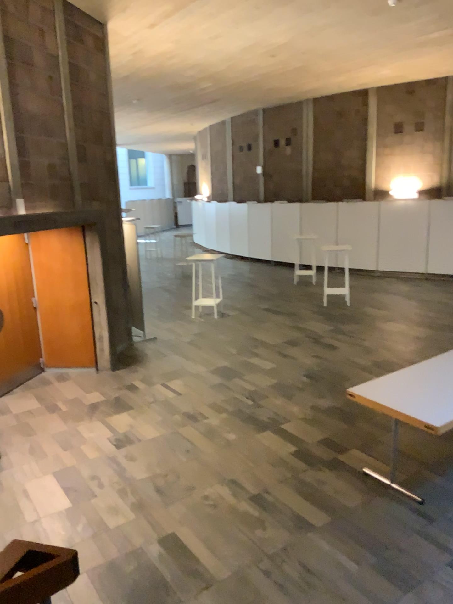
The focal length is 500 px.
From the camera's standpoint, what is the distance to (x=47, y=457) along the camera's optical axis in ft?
15.4

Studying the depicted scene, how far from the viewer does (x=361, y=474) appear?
4.25 meters

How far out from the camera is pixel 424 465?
435 cm

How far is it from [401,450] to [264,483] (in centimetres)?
136

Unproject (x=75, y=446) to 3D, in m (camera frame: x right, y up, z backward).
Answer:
(-1.47, -1.47, -4.88)

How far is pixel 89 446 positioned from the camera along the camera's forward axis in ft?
16.0

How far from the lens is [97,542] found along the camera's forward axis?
356cm

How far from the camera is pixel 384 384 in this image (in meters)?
4.32

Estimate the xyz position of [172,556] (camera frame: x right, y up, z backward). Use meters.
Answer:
(-0.36, -1.78, -3.39)

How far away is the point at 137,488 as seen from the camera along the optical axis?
4184 mm

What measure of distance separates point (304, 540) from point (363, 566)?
0.43 meters

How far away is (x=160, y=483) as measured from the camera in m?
4.24

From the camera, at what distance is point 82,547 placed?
3.51m

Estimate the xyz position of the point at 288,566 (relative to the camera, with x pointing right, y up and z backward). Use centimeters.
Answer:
(41, -178, -327)
